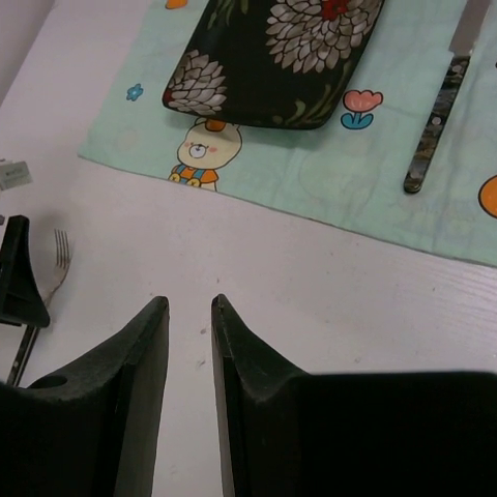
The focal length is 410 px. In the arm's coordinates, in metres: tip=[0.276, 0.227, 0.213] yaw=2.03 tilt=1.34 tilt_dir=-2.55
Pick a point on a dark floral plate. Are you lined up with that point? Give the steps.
Dark floral plate: at (265, 62)
Going straight down, the gripper lands at: (325, 371)
Offset right in the image ≈ -0.012 m
Offset up in the image ≈ 0.293 m
Image right, in the arm's axes = (cos(yaw), sin(yaw)) = (cos(2.03), sin(2.03)) = (-0.443, 0.896)
Image up, in the arm's axes = (-sin(yaw), cos(yaw)) = (-0.896, -0.443)
Move = offset right * image right + offset up * image up = -0.012 * (-0.443, 0.896) + 0.293 * (-0.896, -0.443) = (-0.257, -0.141) m
New position = tip + move = (0.276, 0.227) + (-0.257, -0.141) = (0.019, 0.086) m
Length of the move = sqrt((-0.257)^2 + (-0.141)^2) = 0.293 m
Lined up (within 0.02 m)? 0.293 >= 0.02, so no
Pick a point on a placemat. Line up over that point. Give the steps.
Placemat: at (337, 175)
Going straight down, the gripper lands at: (325, 371)
Offset right in the image ≈ 0.033 m
Offset up in the image ≈ 0.152 m
Image right, in the arm's axes = (cos(yaw), sin(yaw)) = (cos(2.03), sin(2.03)) = (-0.443, 0.896)
Image up, in the arm's axes = (-sin(yaw), cos(yaw)) = (-0.896, -0.443)
Move = offset right * image right + offset up * image up = 0.033 * (-0.443, 0.896) + 0.152 * (-0.896, -0.443) = (-0.151, -0.038) m
New position = tip + move = (0.276, 0.227) + (-0.151, -0.038) = (0.125, 0.189) m
Length of the move = sqrt((-0.151)^2 + (-0.038)^2) = 0.156 m
Lined up before moving (within 0.02 m)? 0.156 >= 0.02, so no
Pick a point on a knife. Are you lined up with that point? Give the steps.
Knife: at (469, 25)
Going straight down, the gripper lands at: (325, 371)
Offset right in the image ≈ 0.151 m
Offset up in the image ≈ 0.248 m
Image right, in the arm's axes = (cos(yaw), sin(yaw)) = (cos(2.03), sin(2.03)) = (-0.443, 0.896)
Image up, in the arm's axes = (-sin(yaw), cos(yaw)) = (-0.896, -0.443)
Move = offset right * image right + offset up * image up = 0.151 * (-0.443, 0.896) + 0.248 * (-0.896, -0.443) = (-0.289, 0.025) m
New position = tip + move = (0.276, 0.227) + (-0.289, 0.025) = (-0.013, 0.252) m
Length of the move = sqrt((-0.289)^2 + 0.025^2) = 0.290 m
Lined up (within 0.02 m)? 0.290 >= 0.02, so no
